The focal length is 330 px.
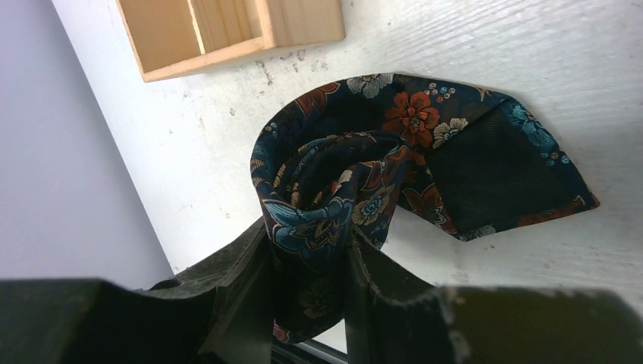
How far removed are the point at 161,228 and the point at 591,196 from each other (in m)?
0.565

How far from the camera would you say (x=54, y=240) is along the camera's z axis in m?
0.515

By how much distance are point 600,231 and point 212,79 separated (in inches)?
11.05

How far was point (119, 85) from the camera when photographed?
0.436 meters

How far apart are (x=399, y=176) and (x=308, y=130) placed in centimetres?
4.6

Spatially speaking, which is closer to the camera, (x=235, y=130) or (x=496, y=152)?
(x=496, y=152)

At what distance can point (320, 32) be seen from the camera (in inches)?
6.62

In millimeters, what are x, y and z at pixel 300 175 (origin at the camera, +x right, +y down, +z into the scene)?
(-7, -4, 128)

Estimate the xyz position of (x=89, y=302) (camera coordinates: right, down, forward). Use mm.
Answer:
(-23, 12, 33)

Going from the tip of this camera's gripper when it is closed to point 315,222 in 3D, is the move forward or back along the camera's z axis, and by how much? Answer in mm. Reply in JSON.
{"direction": "back", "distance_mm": 52}

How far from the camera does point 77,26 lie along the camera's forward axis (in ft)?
1.502

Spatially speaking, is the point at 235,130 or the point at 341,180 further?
the point at 235,130

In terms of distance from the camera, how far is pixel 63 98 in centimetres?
52.4

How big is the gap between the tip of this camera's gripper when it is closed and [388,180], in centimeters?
4.1

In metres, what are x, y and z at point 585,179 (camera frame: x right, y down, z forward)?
(0.109, -0.003, 0.133)

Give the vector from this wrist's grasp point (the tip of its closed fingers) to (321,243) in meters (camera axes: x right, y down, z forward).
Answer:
(0.006, 0.001, -0.048)

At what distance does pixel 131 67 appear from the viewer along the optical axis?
38.8cm

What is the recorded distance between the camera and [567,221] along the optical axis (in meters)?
0.143

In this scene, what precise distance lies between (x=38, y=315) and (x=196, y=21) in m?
0.206

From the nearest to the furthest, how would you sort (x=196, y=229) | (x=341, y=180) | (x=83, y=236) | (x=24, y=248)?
1. (x=341, y=180)
2. (x=196, y=229)
3. (x=24, y=248)
4. (x=83, y=236)

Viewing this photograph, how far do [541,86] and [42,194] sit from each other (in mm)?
644

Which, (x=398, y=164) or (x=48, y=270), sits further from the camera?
(x=48, y=270)

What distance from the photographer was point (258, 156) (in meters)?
0.119

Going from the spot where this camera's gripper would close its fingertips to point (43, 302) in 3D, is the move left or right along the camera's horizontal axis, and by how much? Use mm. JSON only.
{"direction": "left", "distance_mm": 23}

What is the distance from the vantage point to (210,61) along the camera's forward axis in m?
0.186

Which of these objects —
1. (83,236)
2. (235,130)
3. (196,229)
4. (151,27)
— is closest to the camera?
(151,27)
